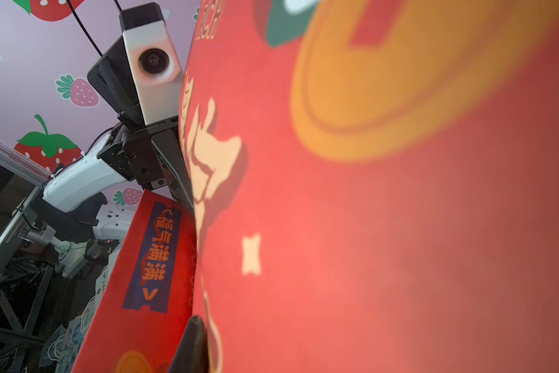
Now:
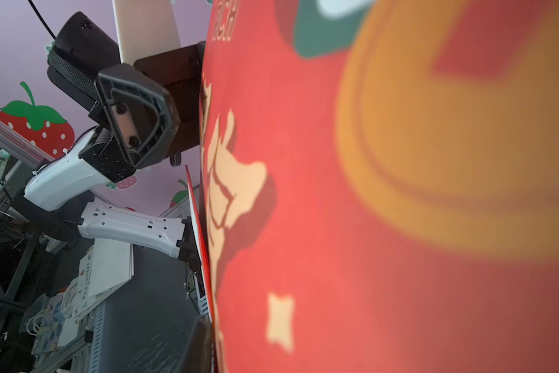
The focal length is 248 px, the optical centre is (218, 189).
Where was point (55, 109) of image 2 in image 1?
[66, 136]
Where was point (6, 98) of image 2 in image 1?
[23, 130]
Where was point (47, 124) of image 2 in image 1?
[59, 150]
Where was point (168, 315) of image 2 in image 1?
hidden
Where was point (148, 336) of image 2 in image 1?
hidden
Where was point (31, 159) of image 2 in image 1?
hidden
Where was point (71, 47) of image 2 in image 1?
moved
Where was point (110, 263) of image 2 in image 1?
hidden
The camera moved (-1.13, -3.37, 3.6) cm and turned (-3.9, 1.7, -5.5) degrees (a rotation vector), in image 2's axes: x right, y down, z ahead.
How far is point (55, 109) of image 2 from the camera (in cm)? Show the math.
Match in image 1: (66, 136)
Lens distortion: small
Corrected for the turn = (66, 136) rotated by (3.9, -1.7, 5.5) degrees = (59, 102)
Parallax in y = 102 - 109 = -7 px, too small to triangulate
Depth: about 61.1 cm
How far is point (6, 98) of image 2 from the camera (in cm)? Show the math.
Match in image 1: (23, 130)
Lens distortion: small
Corrected for the turn = (23, 130) rotated by (3.9, -1.7, 5.5) degrees = (14, 90)
Parallax in x = 14 - 6 = 8 px, too small to triangulate
Depth: about 57.5 cm
